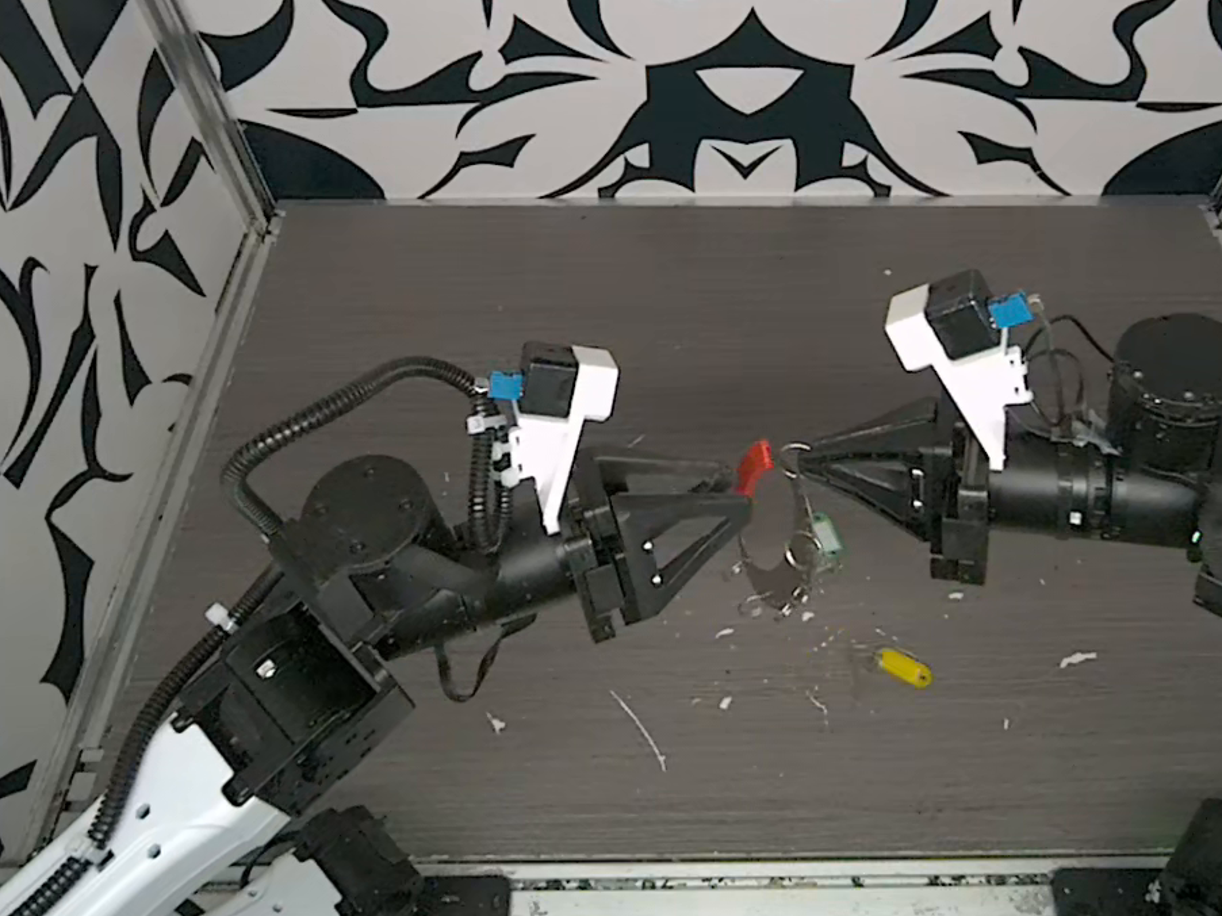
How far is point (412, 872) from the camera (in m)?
0.67
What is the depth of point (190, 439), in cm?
108.9
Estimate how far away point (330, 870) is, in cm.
64.4
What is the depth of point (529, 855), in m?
0.79
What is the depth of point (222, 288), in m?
1.22
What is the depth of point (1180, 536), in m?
0.48
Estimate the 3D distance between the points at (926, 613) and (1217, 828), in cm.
28.2
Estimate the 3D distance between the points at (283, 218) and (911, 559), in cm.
83.5
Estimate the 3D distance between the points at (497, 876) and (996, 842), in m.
0.38
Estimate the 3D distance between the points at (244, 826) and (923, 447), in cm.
36.0
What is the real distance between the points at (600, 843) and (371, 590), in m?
0.44
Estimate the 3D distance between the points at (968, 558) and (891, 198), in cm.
83.3
